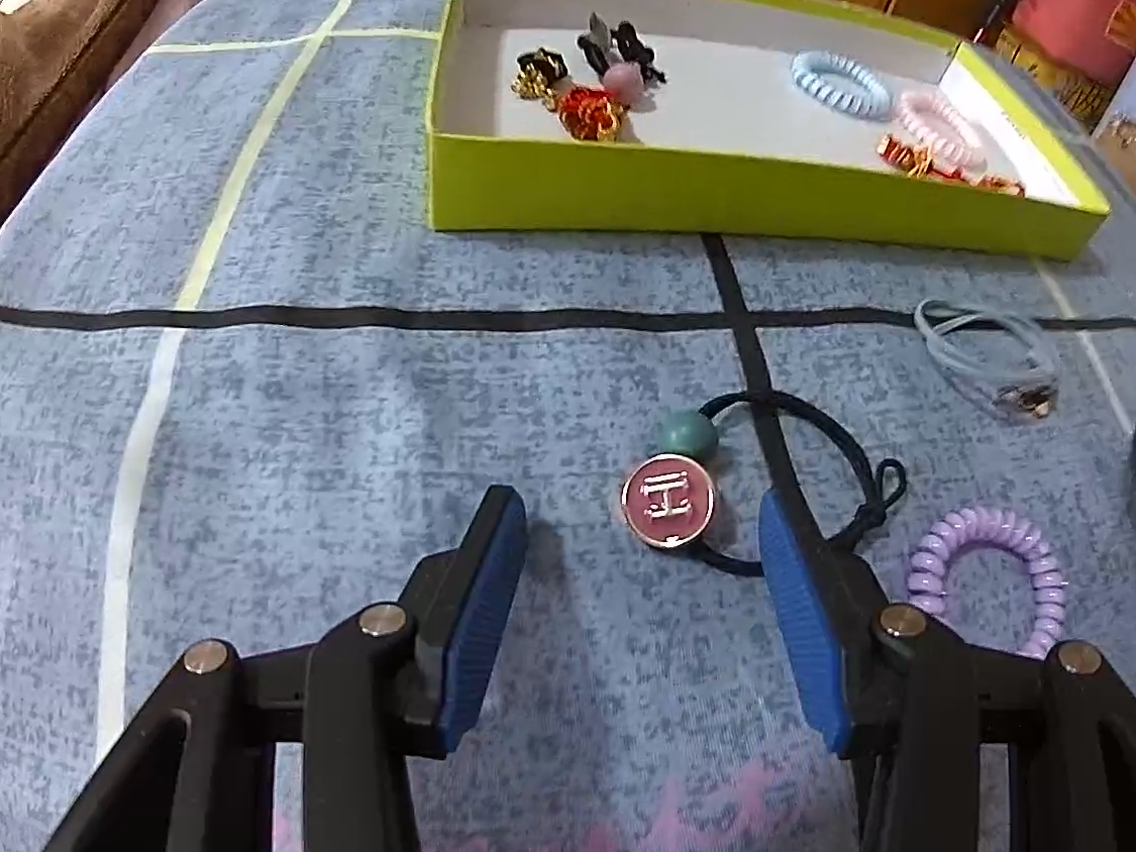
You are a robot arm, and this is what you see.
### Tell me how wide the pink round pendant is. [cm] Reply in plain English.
I'd say 2.0 centimetres.

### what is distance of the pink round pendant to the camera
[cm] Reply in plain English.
Somewhere near 12.7 centimetres.

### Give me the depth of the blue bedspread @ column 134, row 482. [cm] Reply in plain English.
10.5 centimetres from the camera.

